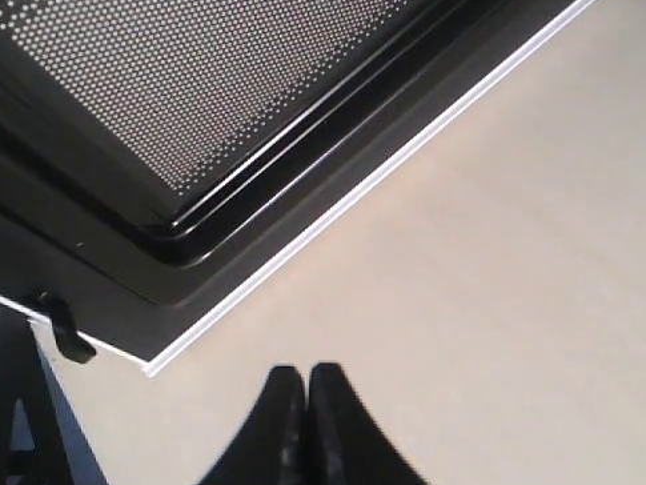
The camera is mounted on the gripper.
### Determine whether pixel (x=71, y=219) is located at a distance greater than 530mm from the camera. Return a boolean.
False

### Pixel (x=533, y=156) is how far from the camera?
322mm.

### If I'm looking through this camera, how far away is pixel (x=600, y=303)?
284mm.

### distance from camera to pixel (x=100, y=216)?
254mm.

